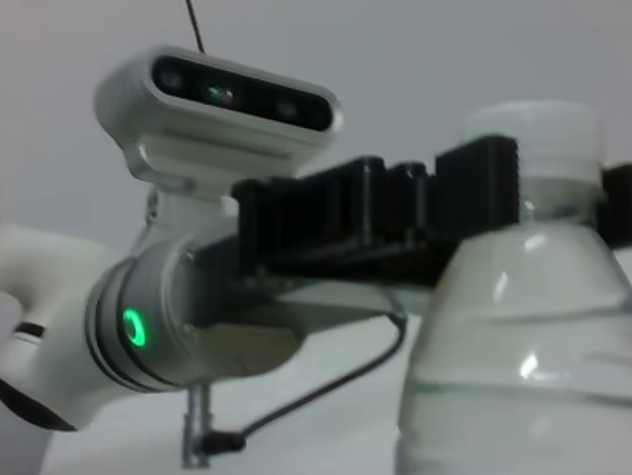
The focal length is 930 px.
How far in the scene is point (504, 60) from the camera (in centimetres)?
82.3

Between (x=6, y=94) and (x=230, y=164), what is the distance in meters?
0.46

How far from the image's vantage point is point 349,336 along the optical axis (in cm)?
81.5

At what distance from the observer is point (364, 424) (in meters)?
0.64

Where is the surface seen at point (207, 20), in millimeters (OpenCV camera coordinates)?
(-91, -182, 794)

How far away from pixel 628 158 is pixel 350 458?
0.43m

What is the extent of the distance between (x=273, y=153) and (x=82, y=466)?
390 millimetres

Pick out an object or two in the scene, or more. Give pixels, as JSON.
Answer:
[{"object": "bottle", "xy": [538, 394]}]

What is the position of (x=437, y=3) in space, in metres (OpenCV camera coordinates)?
(0.104, -0.201, 0.807)

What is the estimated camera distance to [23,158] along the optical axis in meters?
0.80

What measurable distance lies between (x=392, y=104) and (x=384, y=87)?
1.6 centimetres

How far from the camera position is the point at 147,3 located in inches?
30.96

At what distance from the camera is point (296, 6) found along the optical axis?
2.616 feet

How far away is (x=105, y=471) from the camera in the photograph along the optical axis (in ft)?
2.20

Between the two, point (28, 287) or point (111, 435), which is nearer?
point (28, 287)

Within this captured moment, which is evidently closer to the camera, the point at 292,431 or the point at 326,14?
the point at 292,431

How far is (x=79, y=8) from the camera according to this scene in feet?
2.56

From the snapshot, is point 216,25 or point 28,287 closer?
point 28,287
